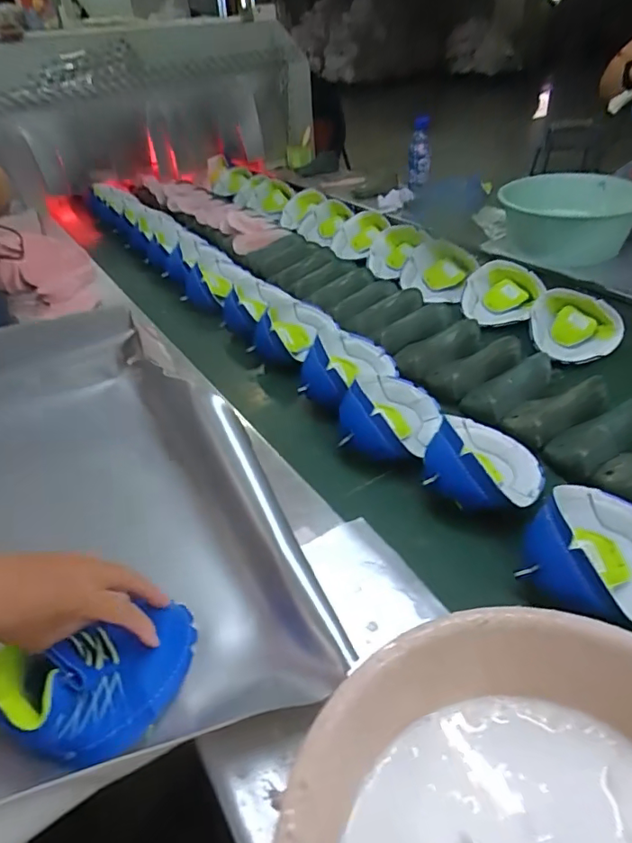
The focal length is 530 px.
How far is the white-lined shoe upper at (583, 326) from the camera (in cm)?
93.2
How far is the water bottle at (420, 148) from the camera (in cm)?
159.9
